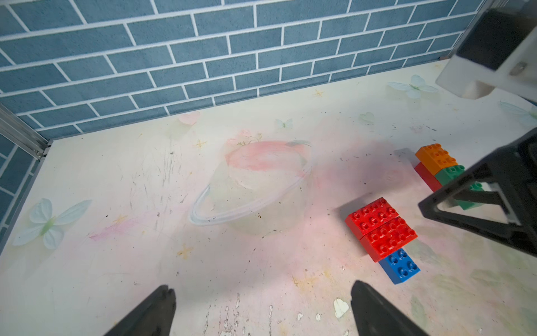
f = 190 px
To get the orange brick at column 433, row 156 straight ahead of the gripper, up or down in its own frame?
down
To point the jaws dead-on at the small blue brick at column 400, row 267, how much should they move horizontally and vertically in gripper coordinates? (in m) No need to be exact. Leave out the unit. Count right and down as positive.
(0.17, 0.11)
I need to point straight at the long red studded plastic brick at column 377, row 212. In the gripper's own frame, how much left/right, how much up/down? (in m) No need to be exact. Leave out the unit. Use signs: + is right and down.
(0.16, 0.07)
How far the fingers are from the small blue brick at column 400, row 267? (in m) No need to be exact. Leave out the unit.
0.23
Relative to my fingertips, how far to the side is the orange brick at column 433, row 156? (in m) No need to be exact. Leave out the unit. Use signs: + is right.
0.28
